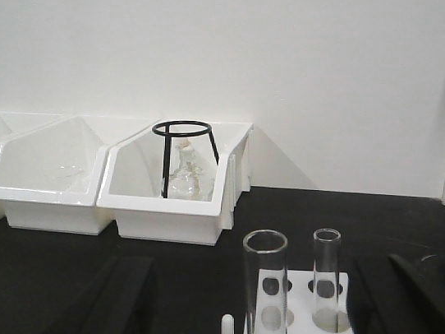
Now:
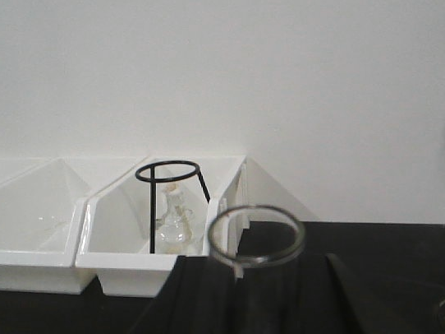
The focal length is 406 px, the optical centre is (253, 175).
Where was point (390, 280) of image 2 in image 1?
[379, 238]
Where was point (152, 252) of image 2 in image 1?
[165, 197]
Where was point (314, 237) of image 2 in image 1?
[311, 202]
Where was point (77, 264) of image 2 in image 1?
[98, 204]
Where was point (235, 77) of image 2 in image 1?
[248, 48]
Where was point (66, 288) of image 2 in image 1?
[86, 229]
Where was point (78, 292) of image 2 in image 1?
[96, 233]
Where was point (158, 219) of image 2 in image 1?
[170, 173]
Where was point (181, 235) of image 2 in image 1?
[190, 189]
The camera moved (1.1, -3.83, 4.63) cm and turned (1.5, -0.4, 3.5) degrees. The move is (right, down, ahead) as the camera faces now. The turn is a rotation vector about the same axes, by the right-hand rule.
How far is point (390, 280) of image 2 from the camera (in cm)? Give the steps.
In image 1: (379, 238)
Lens distortion: small
Without the rotation = (379, 238) rotated by (-1.5, 0.4, -3.5) degrees = (387, 241)
Shift in y = 241 − 280 = -39 px
Pixels from centre = 241 − 175 = 66 px
Depth = (focal length × move down − pixels from centre × move ahead) ÷ shift = (406 × (-3.83) − 66 × 4.63) ÷ (-39) = (-1554.98 − 305.58) ÷ (-39) = -1860.56 ÷ (-39) = 47.7 cm
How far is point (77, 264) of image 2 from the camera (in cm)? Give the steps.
In image 1: (98, 204)
Lens distortion: small
Without the rotation = (98, 204) rotated by (-1.5, 0.4, -3.5) degrees = (103, 224)
Shift in y = 224 − 264 = -40 px
Pixels from centre = 224 − 175 = 49 px
Depth = (focal length × move down − pixels from centre × move ahead) ÷ shift = (406 × (-3.83) − 49 × 4.63) ÷ (-40) = (-1554.98 − 226.87) ÷ (-40) = -1781.85 ÷ (-40) = 44.5 cm
